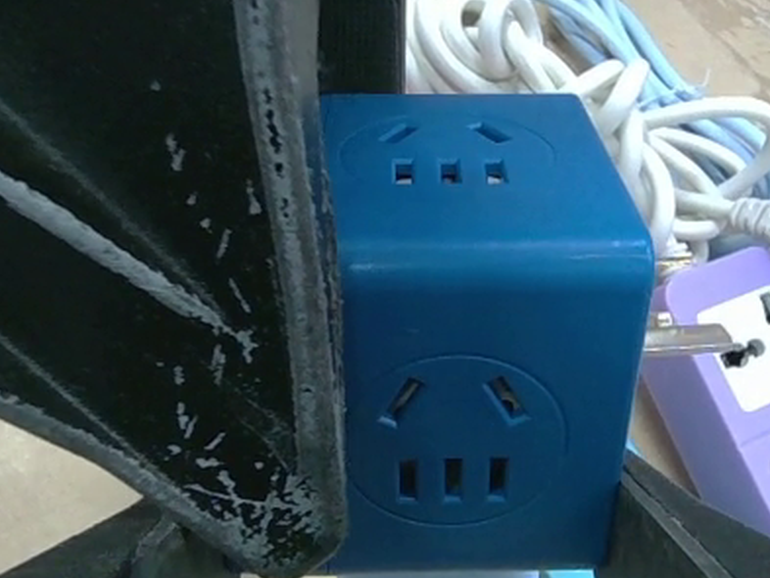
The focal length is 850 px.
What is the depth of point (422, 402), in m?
0.11
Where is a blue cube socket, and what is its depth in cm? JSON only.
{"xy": [486, 220], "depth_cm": 10.6}
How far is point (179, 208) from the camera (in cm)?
7.9
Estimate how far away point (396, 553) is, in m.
0.12
